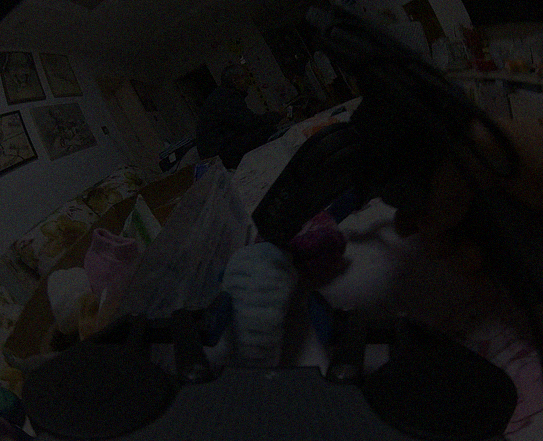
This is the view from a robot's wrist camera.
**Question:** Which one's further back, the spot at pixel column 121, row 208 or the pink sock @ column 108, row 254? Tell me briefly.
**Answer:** The spot at pixel column 121, row 208, I'd say.

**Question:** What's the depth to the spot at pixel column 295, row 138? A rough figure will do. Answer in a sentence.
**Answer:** It's 44 cm away.

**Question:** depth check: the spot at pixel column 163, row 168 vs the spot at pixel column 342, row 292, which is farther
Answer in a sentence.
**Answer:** The spot at pixel column 163, row 168, it's more distant.

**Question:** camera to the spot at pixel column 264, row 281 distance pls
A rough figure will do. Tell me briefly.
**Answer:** Close to 13 cm.

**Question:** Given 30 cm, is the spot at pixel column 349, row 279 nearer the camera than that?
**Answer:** Yes

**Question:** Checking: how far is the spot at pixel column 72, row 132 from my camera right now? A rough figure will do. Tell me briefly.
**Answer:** Estimated at 128 cm.

